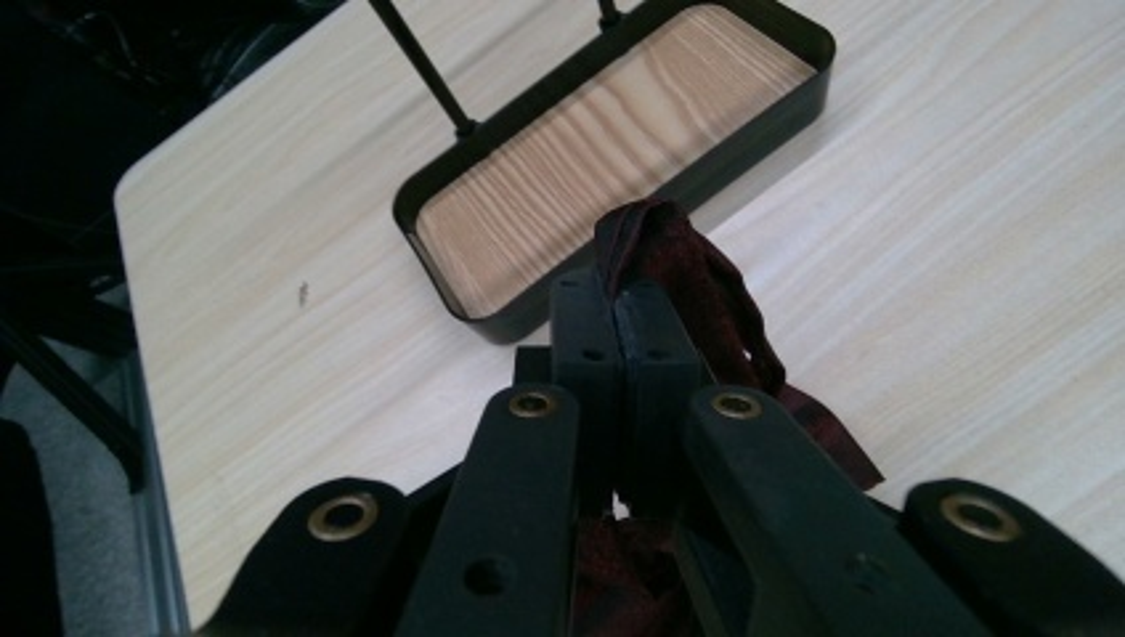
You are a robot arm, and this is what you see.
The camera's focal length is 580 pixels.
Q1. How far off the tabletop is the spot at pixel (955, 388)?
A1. 0.0 cm

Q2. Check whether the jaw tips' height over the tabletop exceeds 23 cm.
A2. no

